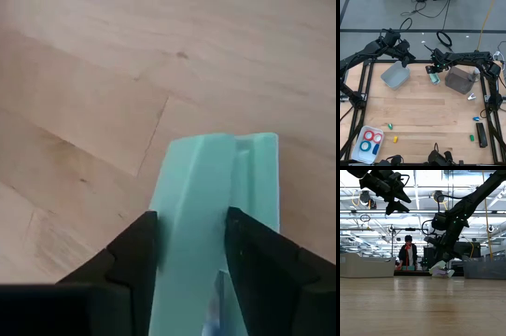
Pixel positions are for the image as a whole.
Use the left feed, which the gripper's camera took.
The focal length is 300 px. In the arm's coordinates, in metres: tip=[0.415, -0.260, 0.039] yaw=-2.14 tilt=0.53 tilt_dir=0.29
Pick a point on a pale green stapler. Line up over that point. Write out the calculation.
Pale green stapler: pixel (220, 202)
Going straight down, the gripper lands at: (190, 220)
Error right in the picture ~ 0.010 m
Error up in the picture ~ 0.007 m
Picture right, in the arm's axes = (cos(yaw), sin(yaw)) = (cos(-2.14), sin(-2.14)) = (-0.539, -0.842)
Picture up, in the arm's axes = (-sin(yaw), cos(yaw)) = (0.842, -0.539)
Move = error right * picture right + error up * picture up = 0.010 * (-0.539, -0.842) + 0.007 * (0.842, -0.539) = (0.001, -0.012) m
Target = tip + move = (0.415, -0.260) + (0.001, -0.012) = (0.416, -0.272) m
Distance to move = sqrt(0.001**2 + (-0.012)**2) = 0.012 m
Lined up already (within 0.02 m)? 0.012 < 0.02, so yes
